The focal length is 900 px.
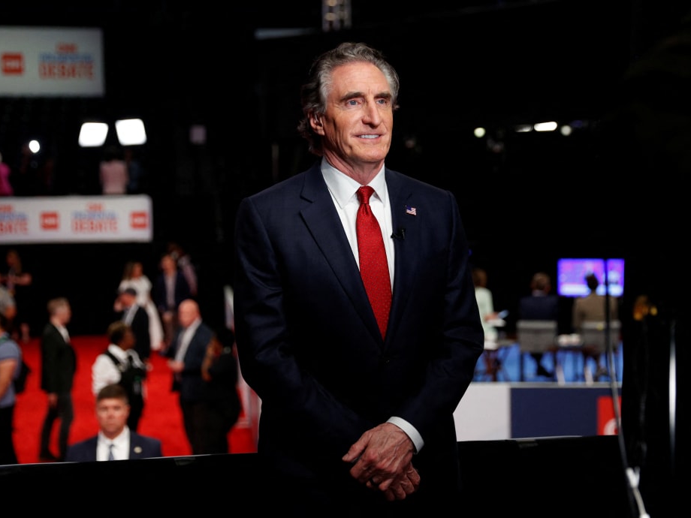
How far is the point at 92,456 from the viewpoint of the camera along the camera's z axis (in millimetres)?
5271

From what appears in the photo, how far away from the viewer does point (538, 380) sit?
12448 millimetres

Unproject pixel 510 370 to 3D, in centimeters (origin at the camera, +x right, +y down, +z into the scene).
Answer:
(259, 175, 1407)

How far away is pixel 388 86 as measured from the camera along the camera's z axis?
1.91 meters

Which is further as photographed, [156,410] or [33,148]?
[33,148]

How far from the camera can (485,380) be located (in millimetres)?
12521

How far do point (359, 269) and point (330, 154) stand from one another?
269 millimetres

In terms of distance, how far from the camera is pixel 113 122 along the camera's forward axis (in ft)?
52.4

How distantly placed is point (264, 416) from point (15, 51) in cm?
848

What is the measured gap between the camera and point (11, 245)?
17.4m

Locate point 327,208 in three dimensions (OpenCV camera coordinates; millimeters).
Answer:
(-39, -107, 1889)

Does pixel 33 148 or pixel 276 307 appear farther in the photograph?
pixel 33 148

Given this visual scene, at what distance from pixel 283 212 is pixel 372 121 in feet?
0.86

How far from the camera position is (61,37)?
31.8ft

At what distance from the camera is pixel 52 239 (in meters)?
10.3

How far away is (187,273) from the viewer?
13.8 m

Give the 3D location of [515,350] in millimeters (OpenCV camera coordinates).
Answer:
(3133, 1694, 16505)

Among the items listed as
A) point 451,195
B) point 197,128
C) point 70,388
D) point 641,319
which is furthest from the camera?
point 197,128

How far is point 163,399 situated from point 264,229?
10.00 m

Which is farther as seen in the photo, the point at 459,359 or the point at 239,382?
the point at 239,382

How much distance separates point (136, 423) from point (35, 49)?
14.2 feet

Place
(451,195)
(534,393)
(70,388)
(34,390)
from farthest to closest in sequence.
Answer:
(34,390) > (70,388) > (534,393) > (451,195)

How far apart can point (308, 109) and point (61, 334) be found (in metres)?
6.59
